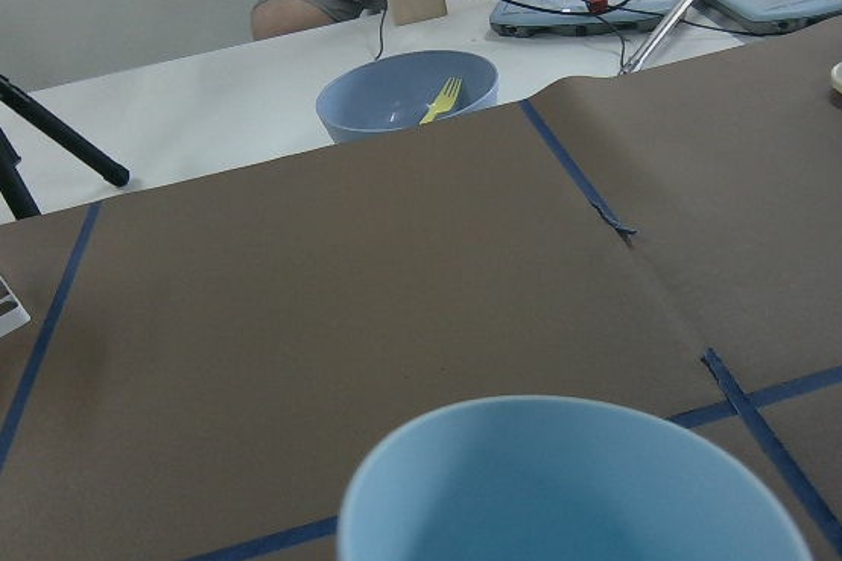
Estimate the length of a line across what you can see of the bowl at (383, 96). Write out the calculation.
Actual span ≈ 19.5 cm
Edge pixels: (318, 111), (496, 68)
Apparent span = √((496 − 318)² + (111 − 68)²) = 183 px
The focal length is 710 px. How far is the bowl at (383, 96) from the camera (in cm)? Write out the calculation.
Distance from the camera = focal length × actual span ÷ apparent span = 710 × 19.5 ÷ 183 = 75.7 cm
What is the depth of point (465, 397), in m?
0.393
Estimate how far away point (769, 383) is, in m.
0.371
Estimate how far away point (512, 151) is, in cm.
59.8
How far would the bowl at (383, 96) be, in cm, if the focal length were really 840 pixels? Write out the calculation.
Distance from the camera = focal length × actual span ÷ apparent span = 840 × 19.5 ÷ 183 = 89.5 cm
